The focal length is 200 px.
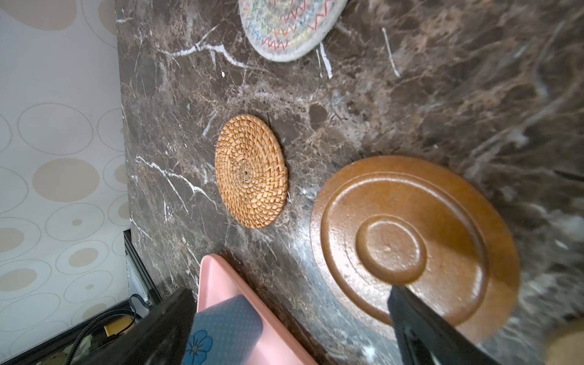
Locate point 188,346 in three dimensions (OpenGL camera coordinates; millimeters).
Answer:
(-89, -132, -175)

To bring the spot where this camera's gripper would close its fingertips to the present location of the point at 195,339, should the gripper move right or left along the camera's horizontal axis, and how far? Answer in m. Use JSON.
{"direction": "left", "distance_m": 0.084}

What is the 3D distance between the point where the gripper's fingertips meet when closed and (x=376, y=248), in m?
0.068

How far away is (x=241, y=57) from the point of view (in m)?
0.189

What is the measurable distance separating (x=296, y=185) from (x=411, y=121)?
9.3 cm

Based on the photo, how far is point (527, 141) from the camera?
8.8 centimetres

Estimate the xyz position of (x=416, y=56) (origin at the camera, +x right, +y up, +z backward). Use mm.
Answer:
(65, 61, -107)

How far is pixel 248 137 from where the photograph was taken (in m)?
0.192

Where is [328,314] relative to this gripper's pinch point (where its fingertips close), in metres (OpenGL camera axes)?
(0.032, -0.054, -0.078)

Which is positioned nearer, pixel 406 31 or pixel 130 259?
pixel 406 31

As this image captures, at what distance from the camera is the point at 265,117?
0.182 meters

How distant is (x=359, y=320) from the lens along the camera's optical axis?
14.4 cm

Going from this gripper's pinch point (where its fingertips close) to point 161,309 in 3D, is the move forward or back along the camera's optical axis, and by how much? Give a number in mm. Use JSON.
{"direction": "back", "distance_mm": 18}

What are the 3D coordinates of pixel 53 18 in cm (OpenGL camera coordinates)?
(-42.9, 27.6, -36.9)

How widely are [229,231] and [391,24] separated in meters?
0.232

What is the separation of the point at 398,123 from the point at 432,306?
0.099 m

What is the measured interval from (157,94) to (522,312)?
429mm

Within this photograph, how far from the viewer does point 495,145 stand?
0.309 feet

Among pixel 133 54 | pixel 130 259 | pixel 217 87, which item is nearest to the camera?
pixel 217 87

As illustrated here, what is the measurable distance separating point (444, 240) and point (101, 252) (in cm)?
81.8

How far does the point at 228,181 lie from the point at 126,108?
1.211 ft

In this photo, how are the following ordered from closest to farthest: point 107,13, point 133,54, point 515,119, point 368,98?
point 515,119 → point 368,98 → point 133,54 → point 107,13

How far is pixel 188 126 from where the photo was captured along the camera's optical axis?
27.2 cm

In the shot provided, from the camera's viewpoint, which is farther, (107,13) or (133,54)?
(107,13)

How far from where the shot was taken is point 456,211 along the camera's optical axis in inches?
3.92

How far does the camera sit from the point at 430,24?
10.1 centimetres

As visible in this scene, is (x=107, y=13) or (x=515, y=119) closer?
(x=515, y=119)
